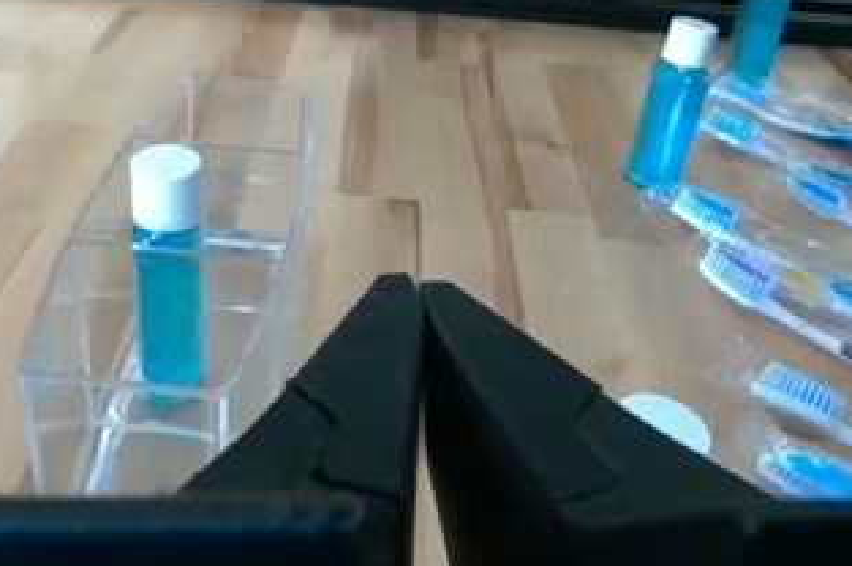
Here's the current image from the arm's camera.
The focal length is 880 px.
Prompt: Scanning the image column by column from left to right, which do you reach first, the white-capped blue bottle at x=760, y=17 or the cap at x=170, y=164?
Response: the cap

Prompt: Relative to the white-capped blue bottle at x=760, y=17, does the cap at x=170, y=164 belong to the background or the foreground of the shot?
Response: the foreground

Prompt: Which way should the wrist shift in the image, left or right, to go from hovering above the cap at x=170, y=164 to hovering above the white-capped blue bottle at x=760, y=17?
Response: right

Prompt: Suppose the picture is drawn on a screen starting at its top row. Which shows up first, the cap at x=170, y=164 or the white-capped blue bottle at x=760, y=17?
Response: the white-capped blue bottle

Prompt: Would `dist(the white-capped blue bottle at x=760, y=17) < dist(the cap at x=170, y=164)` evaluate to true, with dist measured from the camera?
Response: no

